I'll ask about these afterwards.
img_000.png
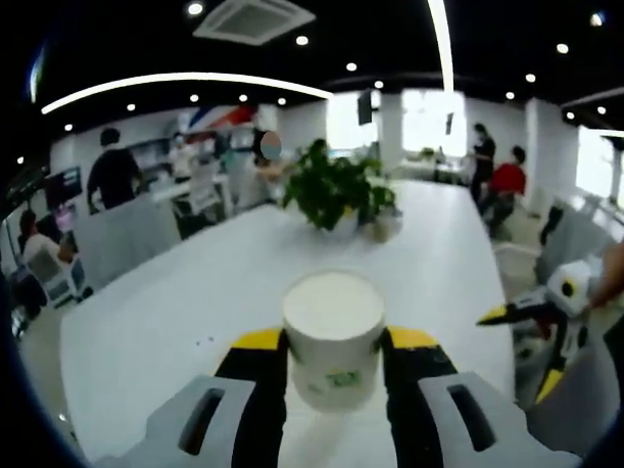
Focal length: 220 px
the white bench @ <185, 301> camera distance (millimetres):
504
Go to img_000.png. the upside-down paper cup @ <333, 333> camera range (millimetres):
84
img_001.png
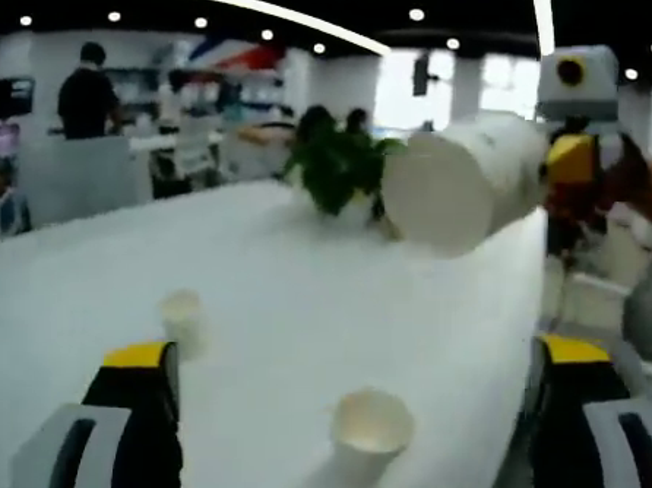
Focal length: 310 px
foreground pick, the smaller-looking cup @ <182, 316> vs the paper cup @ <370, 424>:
paper cup
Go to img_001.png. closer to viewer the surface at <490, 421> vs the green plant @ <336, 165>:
surface at <490, 421>
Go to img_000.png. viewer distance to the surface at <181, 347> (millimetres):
361
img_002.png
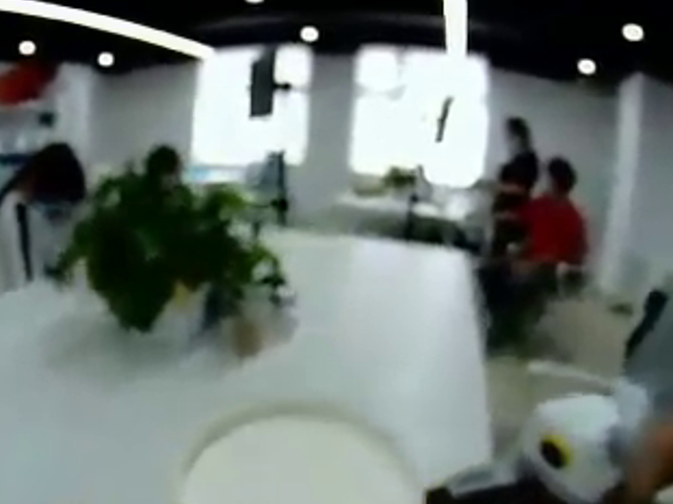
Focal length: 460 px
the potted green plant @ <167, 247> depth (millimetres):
682
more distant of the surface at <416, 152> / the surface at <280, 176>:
surface at <416, 152>
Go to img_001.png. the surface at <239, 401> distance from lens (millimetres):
352
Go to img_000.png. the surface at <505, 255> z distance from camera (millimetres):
924
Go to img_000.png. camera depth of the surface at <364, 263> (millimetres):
626
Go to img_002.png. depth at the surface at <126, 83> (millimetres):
5795
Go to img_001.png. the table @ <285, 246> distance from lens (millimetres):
783
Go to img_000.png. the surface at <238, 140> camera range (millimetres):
5008
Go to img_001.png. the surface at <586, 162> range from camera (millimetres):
127
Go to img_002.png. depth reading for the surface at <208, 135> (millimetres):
5713
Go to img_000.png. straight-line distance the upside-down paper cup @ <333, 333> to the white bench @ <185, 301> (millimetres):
571
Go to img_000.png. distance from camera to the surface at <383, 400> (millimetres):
251
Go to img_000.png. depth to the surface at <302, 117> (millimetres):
5706
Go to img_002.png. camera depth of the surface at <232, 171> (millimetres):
5732
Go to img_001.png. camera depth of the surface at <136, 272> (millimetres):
594
